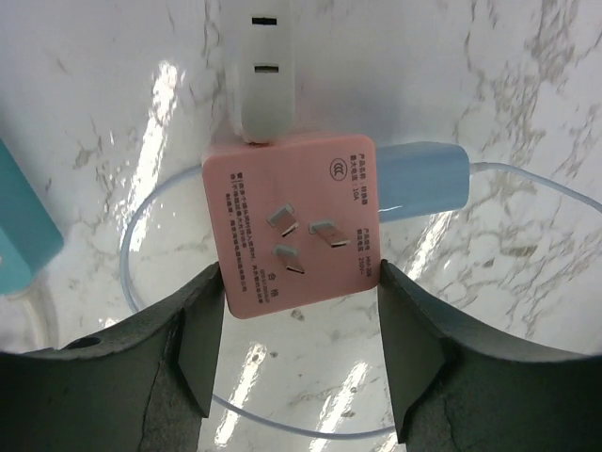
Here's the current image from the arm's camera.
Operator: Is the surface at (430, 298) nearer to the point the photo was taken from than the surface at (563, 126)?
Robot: yes
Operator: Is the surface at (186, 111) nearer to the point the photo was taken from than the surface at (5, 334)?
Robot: yes
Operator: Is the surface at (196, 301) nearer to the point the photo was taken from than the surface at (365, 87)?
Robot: yes
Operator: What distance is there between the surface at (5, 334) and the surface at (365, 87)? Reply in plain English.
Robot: 232 millimetres
